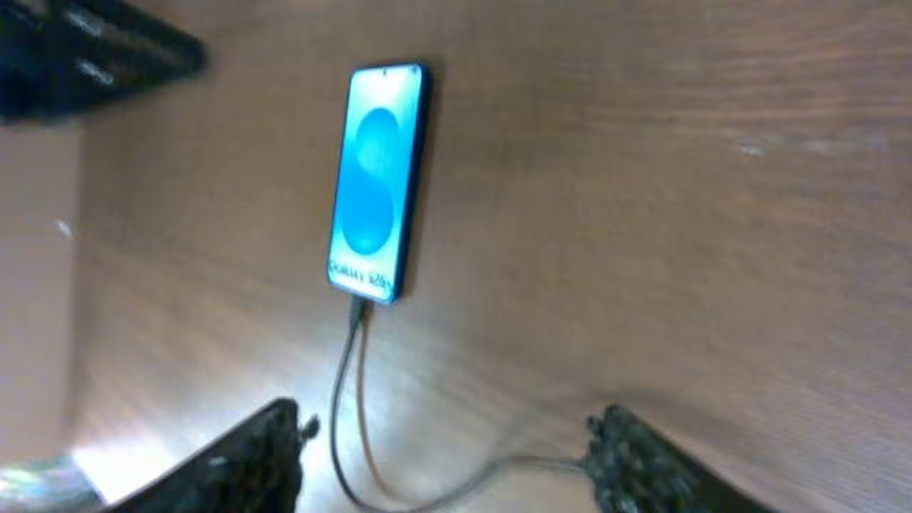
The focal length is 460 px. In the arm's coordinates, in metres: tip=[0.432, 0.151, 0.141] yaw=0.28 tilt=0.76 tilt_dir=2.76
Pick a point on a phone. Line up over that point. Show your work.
Phone: pixel (391, 87)
Spot straight below the gripper: (652, 332)
Gap right in the picture ≈ -0.163 m
Gap up in the picture ≈ 0.149 m
Picture right, in the arm's axes = (cos(yaw), sin(yaw)) = (cos(0.28), sin(0.28)) = (0.961, 0.276)
Picture up, in the arm's axes = (-sin(yaw), cos(yaw)) = (-0.276, 0.961)
Move = gap right × picture right + gap up × picture up = -0.163 × (0.961, 0.276) + 0.149 × (-0.276, 0.961) = (-0.198, 0.098) m
Target = tip + move = (0.432, 0.151) + (-0.198, 0.098) = (0.234, 0.249) m
Length of the move = √((-0.198)² + 0.098²) = 0.221 m
Lined up already (within 0.02 m)? 0.221 ≥ 0.02, so no
